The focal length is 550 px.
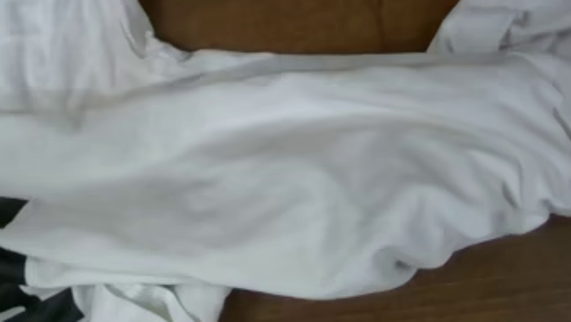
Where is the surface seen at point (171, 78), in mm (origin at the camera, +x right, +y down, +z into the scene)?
(-60, -43, 282)

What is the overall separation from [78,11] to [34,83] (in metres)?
0.047

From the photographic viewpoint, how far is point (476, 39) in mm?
267

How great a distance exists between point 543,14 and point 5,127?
276 millimetres

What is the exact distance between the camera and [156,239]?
25.9 centimetres

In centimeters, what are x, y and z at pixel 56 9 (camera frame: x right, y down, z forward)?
(-12.8, -8.5, 29.5)

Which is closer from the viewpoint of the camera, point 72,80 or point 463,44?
point 463,44

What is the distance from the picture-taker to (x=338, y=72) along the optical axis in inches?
10.48

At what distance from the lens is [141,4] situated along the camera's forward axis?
289mm

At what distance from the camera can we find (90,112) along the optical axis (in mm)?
284

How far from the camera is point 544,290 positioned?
24.9 centimetres

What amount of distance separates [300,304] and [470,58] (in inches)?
5.34

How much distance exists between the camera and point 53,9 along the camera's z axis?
29.5cm

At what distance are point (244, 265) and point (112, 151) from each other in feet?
0.308

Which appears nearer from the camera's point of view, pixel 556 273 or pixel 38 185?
pixel 556 273

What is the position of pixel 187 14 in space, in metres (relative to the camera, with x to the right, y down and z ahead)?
(-0.052, -0.077, 0.286)

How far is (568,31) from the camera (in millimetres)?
264

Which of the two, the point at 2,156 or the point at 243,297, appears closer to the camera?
the point at 243,297

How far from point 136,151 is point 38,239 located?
6.5 cm

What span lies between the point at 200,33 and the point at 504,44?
145 millimetres

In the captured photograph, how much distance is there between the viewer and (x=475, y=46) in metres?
0.266
